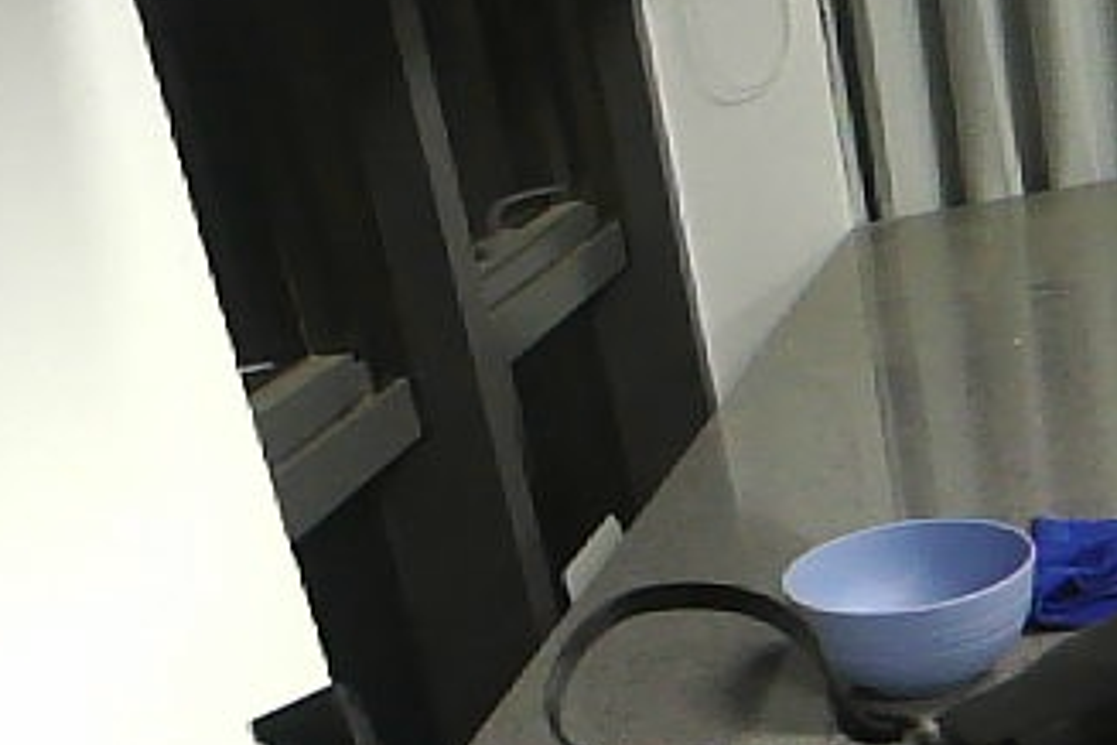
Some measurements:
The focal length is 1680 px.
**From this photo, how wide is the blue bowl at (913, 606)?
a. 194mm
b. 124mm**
b. 124mm

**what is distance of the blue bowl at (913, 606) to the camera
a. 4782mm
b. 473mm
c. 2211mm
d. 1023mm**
d. 1023mm

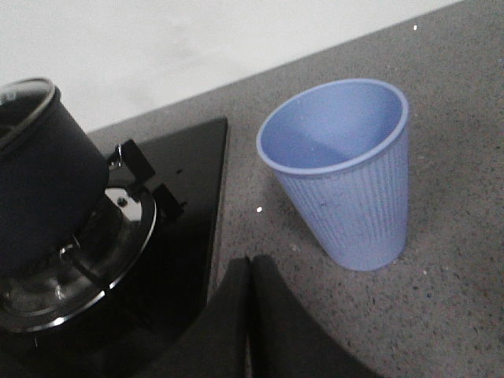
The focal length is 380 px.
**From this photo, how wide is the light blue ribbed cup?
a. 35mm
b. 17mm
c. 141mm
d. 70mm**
d. 70mm

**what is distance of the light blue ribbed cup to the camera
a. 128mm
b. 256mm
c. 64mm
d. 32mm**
b. 256mm

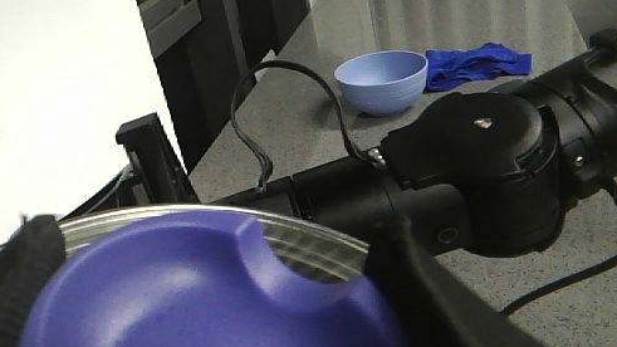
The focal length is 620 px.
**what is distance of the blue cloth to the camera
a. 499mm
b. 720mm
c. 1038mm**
c. 1038mm

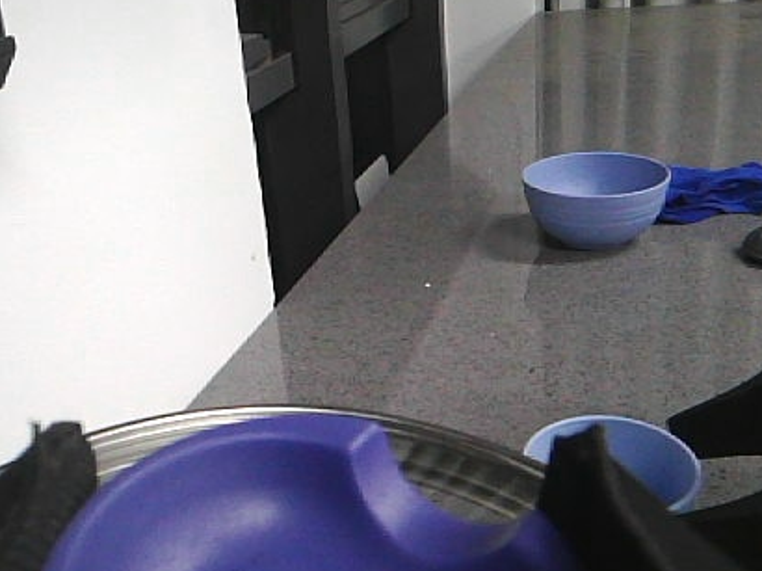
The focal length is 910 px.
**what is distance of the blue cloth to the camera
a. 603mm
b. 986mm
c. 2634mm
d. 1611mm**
b. 986mm

